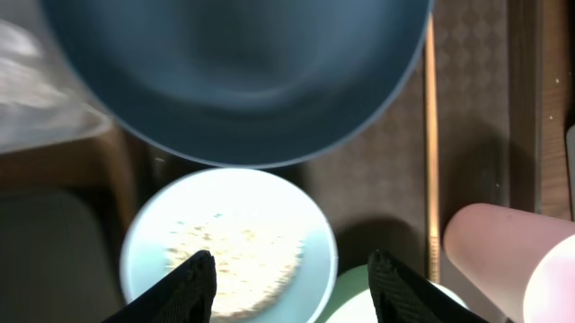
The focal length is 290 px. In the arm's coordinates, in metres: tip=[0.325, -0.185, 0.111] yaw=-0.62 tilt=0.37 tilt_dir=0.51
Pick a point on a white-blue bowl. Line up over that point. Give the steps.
White-blue bowl: at (236, 193)
Going straight down, the gripper lands at: (263, 193)
Gap right in the picture ≈ -0.017 m
Gap up in the picture ≈ -0.001 m
Picture right, in the arm's axes = (cos(yaw), sin(yaw)) = (cos(-0.62), sin(-0.62)) = (0.814, -0.581)
Picture up, in the arm's axes = (-sin(yaw), cos(yaw)) = (0.581, 0.814)
Move = gap right * picture right + gap up * picture up = -0.017 * (0.814, -0.581) + (-0.001) * (0.581, 0.814) = (-0.014, 0.009) m
New position = tip + move = (0.325, -0.185) + (-0.014, 0.009) = (0.311, -0.176) m
Distance to move = sqrt((-0.014)^2 + 0.009^2) = 0.017 m
Lined up before the move (within 0.02 m)? 0.017 < 0.02, so yes
